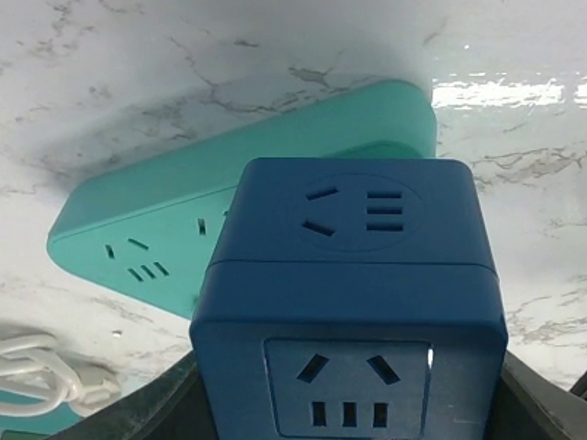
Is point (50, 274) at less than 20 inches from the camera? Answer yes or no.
yes

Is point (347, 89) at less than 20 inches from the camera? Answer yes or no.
yes

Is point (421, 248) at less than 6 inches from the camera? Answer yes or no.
yes

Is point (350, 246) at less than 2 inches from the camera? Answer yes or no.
no

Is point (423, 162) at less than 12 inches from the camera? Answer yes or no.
yes

